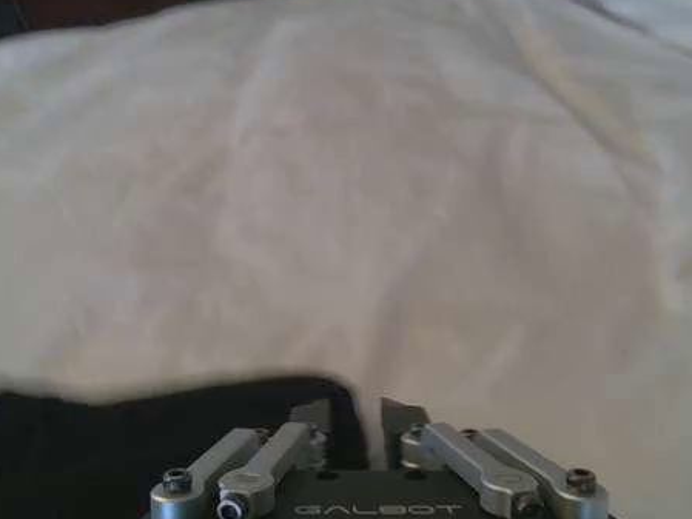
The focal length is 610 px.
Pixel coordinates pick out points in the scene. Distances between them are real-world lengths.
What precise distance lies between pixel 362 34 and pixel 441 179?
0.37m

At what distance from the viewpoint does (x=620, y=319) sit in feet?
0.86

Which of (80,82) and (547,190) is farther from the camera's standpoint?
(80,82)

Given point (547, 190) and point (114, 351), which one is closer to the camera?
point (114, 351)

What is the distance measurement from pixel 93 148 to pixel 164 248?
235mm

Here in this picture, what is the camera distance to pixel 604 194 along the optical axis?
0.34m

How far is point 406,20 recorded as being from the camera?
0.71m

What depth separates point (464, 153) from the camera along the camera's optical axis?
41.2 centimetres

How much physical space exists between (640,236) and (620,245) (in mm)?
12

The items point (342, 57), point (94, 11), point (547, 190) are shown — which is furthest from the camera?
point (94, 11)

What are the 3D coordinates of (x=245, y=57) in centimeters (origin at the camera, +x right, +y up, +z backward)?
(-12.2, 24.5, -73.5)

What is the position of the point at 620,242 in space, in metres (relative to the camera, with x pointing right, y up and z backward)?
(0.138, 0.008, -0.307)

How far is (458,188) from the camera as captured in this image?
1.232 feet

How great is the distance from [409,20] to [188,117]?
0.30m

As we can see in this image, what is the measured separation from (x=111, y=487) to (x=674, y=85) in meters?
0.45

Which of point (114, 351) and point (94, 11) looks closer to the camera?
point (114, 351)

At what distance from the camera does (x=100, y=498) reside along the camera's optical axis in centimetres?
20.3

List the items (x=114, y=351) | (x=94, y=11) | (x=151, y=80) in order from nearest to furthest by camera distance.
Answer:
(x=114, y=351) → (x=151, y=80) → (x=94, y=11)

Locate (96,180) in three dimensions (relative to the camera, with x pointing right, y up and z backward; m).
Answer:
(-0.200, 0.063, -0.478)

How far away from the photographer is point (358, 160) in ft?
1.40

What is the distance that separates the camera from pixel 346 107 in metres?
0.51

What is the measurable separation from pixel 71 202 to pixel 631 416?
0.40m

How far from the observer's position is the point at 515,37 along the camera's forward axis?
23.90 inches
